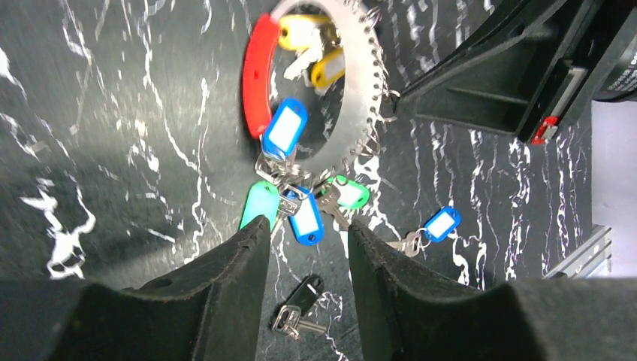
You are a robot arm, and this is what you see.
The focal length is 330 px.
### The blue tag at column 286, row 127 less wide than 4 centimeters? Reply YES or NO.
YES

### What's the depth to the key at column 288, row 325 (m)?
0.247 meters

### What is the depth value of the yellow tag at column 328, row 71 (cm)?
23.1 centimeters

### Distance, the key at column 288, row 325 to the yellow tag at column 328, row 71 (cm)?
19.1 centimeters

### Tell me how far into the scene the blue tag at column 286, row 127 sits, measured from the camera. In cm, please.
21.9 centimeters

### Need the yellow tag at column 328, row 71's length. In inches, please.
1.1 inches

